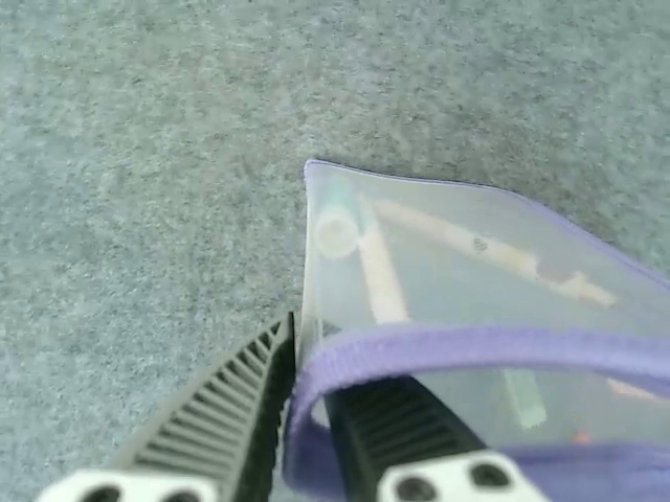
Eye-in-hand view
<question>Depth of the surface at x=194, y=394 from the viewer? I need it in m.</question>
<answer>roughly 0.098 m</answer>
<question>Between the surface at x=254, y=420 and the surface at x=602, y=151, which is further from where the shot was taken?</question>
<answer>the surface at x=602, y=151</answer>
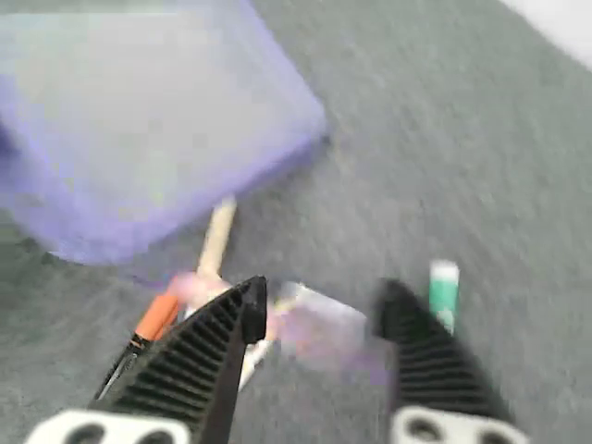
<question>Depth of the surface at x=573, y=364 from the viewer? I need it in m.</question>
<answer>roughly 0.325 m</answer>
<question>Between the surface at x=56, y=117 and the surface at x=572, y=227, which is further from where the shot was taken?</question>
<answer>the surface at x=572, y=227</answer>
